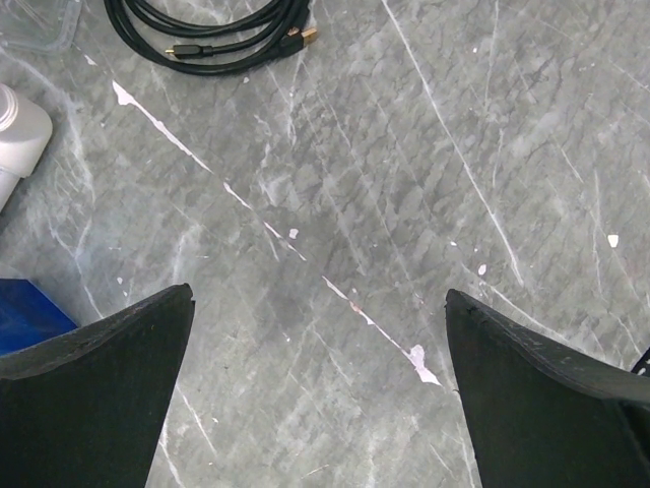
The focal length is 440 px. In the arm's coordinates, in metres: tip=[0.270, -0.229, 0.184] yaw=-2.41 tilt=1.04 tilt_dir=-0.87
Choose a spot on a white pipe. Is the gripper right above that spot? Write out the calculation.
White pipe: pixel (12, 122)
Spot straight below the gripper: (315, 306)
Gap right in the image ≈ -0.191 m
Gap up in the image ≈ 0.110 m
Image right, in the arm's axes = (cos(yaw), sin(yaw)) = (cos(-2.41), sin(-2.41)) = (-0.744, -0.668)
Image up, in the arm's axes = (-sin(yaw), cos(yaw)) = (0.668, -0.744)
Move = gap right × image right + gap up × image up = -0.191 × (-0.744, -0.668) + 0.110 × (0.668, -0.744) = (0.216, 0.046) m
Goal = tip + move = (0.270, -0.229) + (0.216, 0.046) = (0.486, -0.183) m
Distance to move = √(0.216² + 0.046²) = 0.221 m
Lined up (within 0.02 m)? 0.221 ≥ 0.02, so no
